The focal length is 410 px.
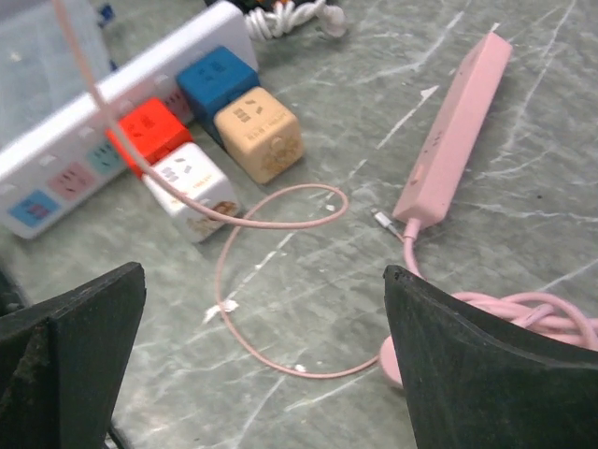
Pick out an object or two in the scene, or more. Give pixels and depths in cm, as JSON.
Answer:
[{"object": "small plug", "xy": [385, 219], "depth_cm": 36.1}]

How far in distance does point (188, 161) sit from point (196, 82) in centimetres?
8.3

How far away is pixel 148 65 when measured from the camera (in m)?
0.363

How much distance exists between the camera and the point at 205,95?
0.361m

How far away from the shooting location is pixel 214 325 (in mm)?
340

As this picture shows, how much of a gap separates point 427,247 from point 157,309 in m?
0.240

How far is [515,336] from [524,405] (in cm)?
2.2

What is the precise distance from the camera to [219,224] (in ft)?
1.198

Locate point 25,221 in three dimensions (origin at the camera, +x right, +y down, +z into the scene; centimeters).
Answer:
(-25.9, -0.3, 36.9)

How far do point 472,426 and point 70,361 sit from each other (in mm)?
90

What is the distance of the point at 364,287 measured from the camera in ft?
1.122

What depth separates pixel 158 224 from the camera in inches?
15.19

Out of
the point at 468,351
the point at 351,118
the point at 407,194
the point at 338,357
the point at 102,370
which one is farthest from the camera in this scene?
the point at 351,118

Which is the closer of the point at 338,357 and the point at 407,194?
the point at 338,357

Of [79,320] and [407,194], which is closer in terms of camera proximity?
[79,320]

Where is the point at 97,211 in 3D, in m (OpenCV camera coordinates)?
(-0.204, -0.013, 0.398)

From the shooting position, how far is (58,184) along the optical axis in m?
0.368

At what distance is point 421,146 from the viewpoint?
394mm
